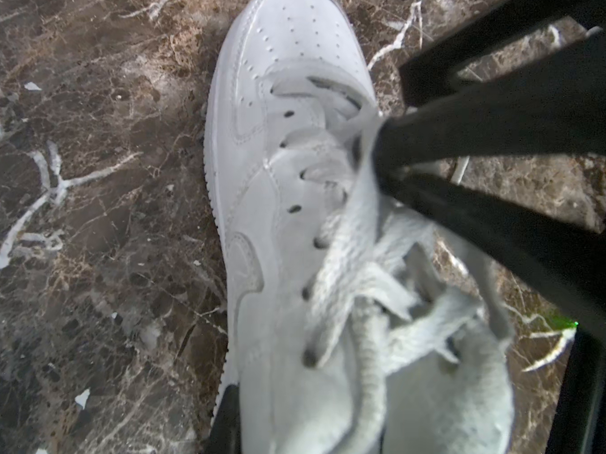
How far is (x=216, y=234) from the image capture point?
174mm

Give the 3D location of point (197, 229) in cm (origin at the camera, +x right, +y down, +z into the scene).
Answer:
(-6.3, 0.2, 17.0)

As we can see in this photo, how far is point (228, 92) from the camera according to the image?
127mm

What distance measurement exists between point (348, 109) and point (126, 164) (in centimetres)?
12.8

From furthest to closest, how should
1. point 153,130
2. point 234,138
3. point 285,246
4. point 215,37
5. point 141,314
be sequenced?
point 215,37 > point 153,130 > point 141,314 > point 234,138 > point 285,246

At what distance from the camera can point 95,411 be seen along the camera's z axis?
135mm

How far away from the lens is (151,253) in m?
0.159

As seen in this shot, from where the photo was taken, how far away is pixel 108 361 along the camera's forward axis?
0.463ft

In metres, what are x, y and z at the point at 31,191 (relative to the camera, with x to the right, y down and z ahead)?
(-0.147, -0.018, 0.142)

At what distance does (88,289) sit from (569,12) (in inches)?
7.83

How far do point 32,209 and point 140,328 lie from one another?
3.29 inches

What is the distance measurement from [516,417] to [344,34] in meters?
0.241

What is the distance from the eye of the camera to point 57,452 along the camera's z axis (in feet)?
0.415

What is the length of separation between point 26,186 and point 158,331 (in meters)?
0.103

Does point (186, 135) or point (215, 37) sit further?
point (215, 37)

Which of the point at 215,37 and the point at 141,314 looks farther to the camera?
the point at 215,37

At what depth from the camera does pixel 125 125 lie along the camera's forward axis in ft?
0.546

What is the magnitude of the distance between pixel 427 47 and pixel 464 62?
1.1cm

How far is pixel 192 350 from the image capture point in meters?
0.157

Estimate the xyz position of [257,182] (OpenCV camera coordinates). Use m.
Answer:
(-0.015, -0.014, 0.098)

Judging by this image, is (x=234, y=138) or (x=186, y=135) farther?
(x=186, y=135)

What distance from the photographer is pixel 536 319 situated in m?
0.242

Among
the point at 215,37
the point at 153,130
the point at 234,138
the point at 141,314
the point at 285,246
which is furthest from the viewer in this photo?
the point at 215,37
